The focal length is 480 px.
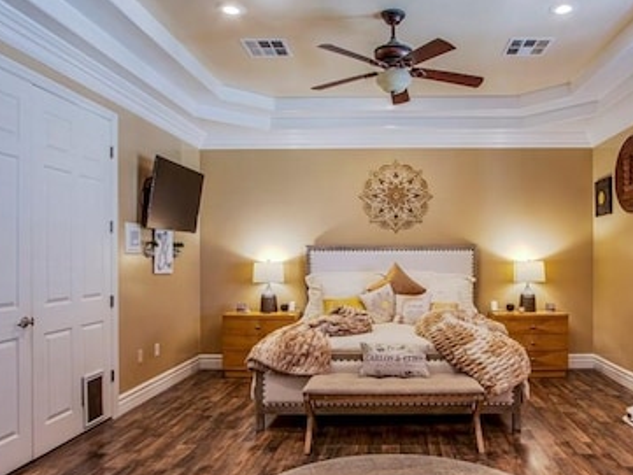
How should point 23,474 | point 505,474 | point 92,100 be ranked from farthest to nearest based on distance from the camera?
point 92,100 → point 23,474 → point 505,474

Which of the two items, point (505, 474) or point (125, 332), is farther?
point (125, 332)

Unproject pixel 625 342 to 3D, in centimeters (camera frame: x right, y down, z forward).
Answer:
(326, 111, 458)

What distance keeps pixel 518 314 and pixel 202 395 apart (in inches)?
137

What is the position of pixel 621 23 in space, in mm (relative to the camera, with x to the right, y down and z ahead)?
(2336, -1637, 3399)

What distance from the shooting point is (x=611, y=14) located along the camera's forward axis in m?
3.28

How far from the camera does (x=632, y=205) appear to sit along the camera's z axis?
4.43 m

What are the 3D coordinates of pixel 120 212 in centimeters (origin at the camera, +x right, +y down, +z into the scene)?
(-164, -20, 451)

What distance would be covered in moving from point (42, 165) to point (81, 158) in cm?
43

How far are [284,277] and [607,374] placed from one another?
394 cm

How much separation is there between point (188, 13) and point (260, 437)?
3179 millimetres

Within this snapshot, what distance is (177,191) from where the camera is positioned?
516 centimetres

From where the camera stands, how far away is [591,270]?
5420 millimetres

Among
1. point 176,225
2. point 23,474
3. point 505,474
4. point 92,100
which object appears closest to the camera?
point 505,474

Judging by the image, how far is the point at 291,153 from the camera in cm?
615

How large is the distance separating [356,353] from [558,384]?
2.45 metres

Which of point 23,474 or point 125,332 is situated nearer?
point 23,474

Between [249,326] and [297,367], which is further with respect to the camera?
[249,326]

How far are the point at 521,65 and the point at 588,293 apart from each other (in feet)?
9.56

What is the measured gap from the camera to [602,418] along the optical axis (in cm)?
368

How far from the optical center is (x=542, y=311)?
539cm

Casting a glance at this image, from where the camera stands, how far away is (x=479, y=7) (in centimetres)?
333

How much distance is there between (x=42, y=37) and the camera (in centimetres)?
357
